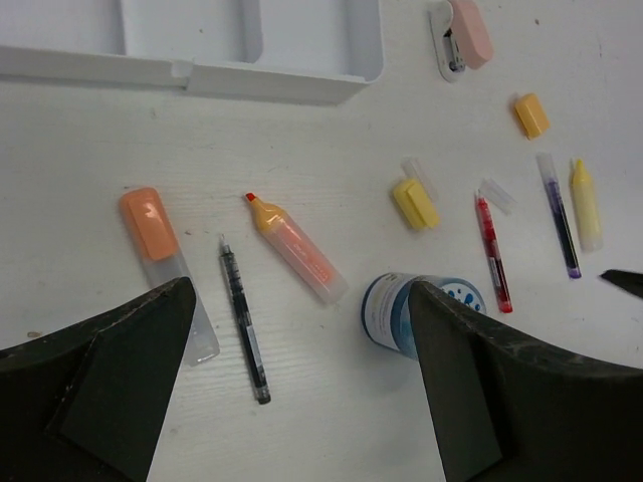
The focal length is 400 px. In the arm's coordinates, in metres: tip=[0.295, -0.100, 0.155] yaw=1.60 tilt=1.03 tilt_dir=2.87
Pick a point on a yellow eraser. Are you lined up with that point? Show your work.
Yellow eraser: pixel (532, 115)
Spot straight below the gripper: (219, 282)
Error right in the image ≈ 0.298 m
Error up in the image ≈ 0.161 m
Image right, in the arm's axes = (cos(yaw), sin(yaw)) = (cos(1.60), sin(1.60)) = (-0.029, 1.000)
Image up, in the arm's axes = (-sin(yaw), cos(yaw)) = (-1.000, -0.029)
Move = error right · image right + error up · image up = 0.298 · (-0.029, 1.000) + 0.161 · (-1.000, -0.029) = (-0.170, 0.293) m
Target = tip + move = (0.295, -0.100) + (-0.170, 0.293) = (0.125, 0.193) m
Length of the move = √((-0.170)² + 0.293²) = 0.339 m
Lined up (within 0.02 m)? 0.339 ≥ 0.02, so no
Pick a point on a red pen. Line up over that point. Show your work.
Red pen: pixel (487, 231)
Spot straight below the gripper: (219, 282)
Error right in the image ≈ 0.249 m
Error up in the image ≈ 0.046 m
Image right, in the arm's axes = (cos(yaw), sin(yaw)) = (cos(1.60), sin(1.60)) = (-0.029, 1.000)
Image up, in the arm's axes = (-sin(yaw), cos(yaw)) = (-1.000, -0.029)
Move = error right · image right + error up · image up = 0.249 · (-0.029, 1.000) + 0.046 · (-1.000, -0.029) = (-0.053, 0.248) m
Target = tip + move = (0.295, -0.100) + (-0.053, 0.248) = (0.242, 0.148) m
Length of the move = √((-0.053)² + 0.248²) = 0.254 m
Already lined up (within 0.02 m)? 0.254 ≥ 0.02, so no
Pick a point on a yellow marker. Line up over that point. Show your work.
Yellow marker: pixel (588, 221)
Spot straight below the gripper: (219, 282)
Error right in the image ≈ 0.398 m
Error up in the image ≈ 0.063 m
Image right, in the arm's axes = (cos(yaw), sin(yaw)) = (cos(1.60), sin(1.60)) = (-0.029, 1.000)
Image up, in the arm's axes = (-sin(yaw), cos(yaw)) = (-1.000, -0.029)
Move = error right · image right + error up · image up = 0.398 · (-0.029, 1.000) + 0.063 · (-1.000, -0.029) = (-0.075, 0.396) m
Target = tip + move = (0.295, -0.100) + (-0.075, 0.396) = (0.220, 0.296) m
Length of the move = √((-0.075)² + 0.396²) = 0.403 m
Already lined up (within 0.02 m)? 0.403 ≥ 0.02, so no
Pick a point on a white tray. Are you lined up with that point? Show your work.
White tray: pixel (295, 50)
Spot straight below the gripper: (219, 282)
Error right in the image ≈ 0.050 m
Error up in the image ≈ 0.174 m
Image right, in the arm's axes = (cos(yaw), sin(yaw)) = (cos(1.60), sin(1.60)) = (-0.029, 1.000)
Image up, in the arm's axes = (-sin(yaw), cos(yaw)) = (-1.000, -0.029)
Move = error right · image right + error up · image up = 0.050 · (-0.029, 1.000) + 0.174 · (-1.000, -0.029) = (-0.175, 0.045) m
Target = tip + move = (0.295, -0.100) + (-0.175, 0.045) = (0.120, -0.055) m
Length of the move = √((-0.175)² + 0.045²) = 0.181 m
Lined up (within 0.02 m)? 0.181 ≥ 0.02, so no
